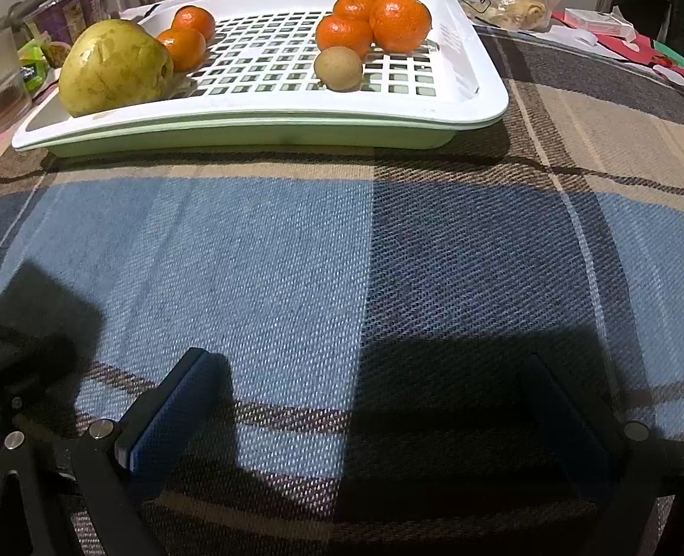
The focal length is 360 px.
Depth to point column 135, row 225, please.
6.0 inches

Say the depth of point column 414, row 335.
4.7 inches

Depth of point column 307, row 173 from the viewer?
6.4 inches

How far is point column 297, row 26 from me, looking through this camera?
10.0 inches

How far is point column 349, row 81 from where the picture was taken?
6.9 inches

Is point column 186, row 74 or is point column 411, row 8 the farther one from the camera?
point column 186, row 74

